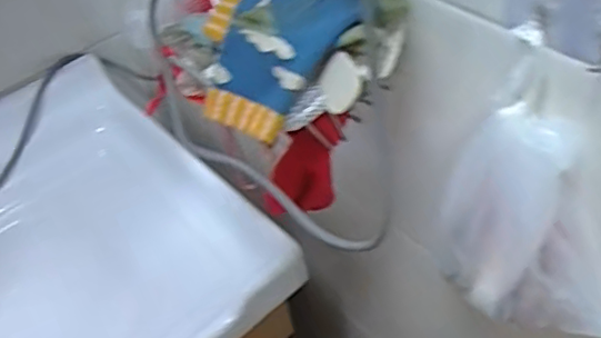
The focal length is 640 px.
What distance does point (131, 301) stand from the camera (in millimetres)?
922

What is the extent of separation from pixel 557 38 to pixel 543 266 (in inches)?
6.97

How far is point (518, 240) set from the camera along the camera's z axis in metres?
0.45

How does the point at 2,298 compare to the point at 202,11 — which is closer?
the point at 202,11

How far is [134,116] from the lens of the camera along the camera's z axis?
3.229ft

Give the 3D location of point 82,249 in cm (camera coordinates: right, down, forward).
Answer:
(-29.5, 10.7, 93.1)

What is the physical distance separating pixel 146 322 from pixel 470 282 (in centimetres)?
53.8

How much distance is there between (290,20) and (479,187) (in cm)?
18.4

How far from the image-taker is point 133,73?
1.07 meters

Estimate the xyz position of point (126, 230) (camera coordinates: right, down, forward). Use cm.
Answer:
(-24.2, 8.4, 94.5)

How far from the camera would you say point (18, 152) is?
957 mm

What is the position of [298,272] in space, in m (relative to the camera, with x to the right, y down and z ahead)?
(-0.001, 0.115, 0.740)

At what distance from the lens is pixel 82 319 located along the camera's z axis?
93.2cm

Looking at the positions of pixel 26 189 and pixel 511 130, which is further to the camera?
pixel 26 189

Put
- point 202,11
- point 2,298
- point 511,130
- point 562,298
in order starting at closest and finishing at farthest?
point 511,130 < point 562,298 < point 202,11 < point 2,298

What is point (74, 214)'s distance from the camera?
947 mm

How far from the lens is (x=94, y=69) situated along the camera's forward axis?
3.275 feet

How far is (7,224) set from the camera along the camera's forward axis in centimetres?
93.2

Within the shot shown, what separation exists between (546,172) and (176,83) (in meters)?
0.32

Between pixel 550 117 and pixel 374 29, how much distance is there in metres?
0.13

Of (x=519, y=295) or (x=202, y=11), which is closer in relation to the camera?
(x=519, y=295)

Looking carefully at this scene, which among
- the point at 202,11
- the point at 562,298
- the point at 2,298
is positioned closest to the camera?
the point at 562,298

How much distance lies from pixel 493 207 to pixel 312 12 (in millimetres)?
193
